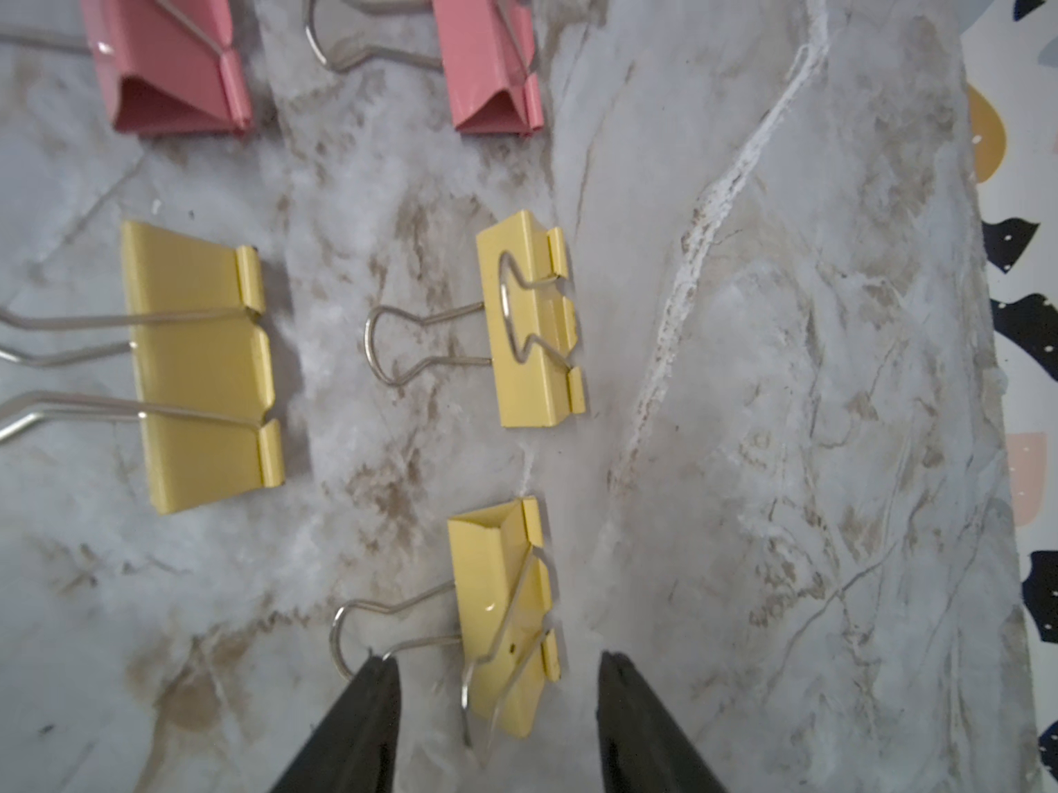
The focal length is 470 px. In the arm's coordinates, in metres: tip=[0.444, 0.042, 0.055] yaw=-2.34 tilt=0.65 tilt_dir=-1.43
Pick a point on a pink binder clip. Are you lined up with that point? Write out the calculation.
Pink binder clip: pixel (488, 50)
Going straight down, the gripper lands at: (452, 620)
Gap right in the image ≈ 0.002 m
Gap up in the image ≈ 0.133 m
Image right, in the arm's axes = (cos(yaw), sin(yaw)) = (cos(-2.34), sin(-2.34)) = (-0.696, -0.718)
Image up, in the arm's axes = (-sin(yaw), cos(yaw)) = (0.718, -0.696)
Move = gap right × image right + gap up × image up = 0.002 × (-0.696, -0.718) + 0.133 × (0.718, -0.696) = (0.094, -0.094) m
Goal = tip + move = (0.444, 0.042) + (0.094, -0.094) = (0.538, -0.052) m
Length of the move = √(0.094² + (-0.094)²) = 0.133 m
Lined up (within 0.02 m)? 0.133 ≥ 0.02, so no
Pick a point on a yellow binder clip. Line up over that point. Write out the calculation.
Yellow binder clip: pixel (520, 252)
Going straight down, the gripper lands at: (452, 620)
Gap right in the image ≈ 0.013 m
Gap up in the image ≈ 0.089 m
Image right, in the arm's axes = (cos(yaw), sin(yaw)) = (cos(-2.34), sin(-2.34)) = (-0.696, -0.718)
Image up, in the arm's axes = (-sin(yaw), cos(yaw)) = (0.718, -0.696)
Move = gap right × image right + gap up × image up = 0.013 × (-0.696, -0.718) + 0.089 × (0.718, -0.696) = (0.055, -0.071) m
Goal = tip + move = (0.444, 0.042) + (0.055, -0.071) = (0.499, -0.029) m
Length of the move = √(0.055² + (-0.071)²) = 0.090 m
Lined up already (within 0.02 m)? 0.090 ≥ 0.02, so no
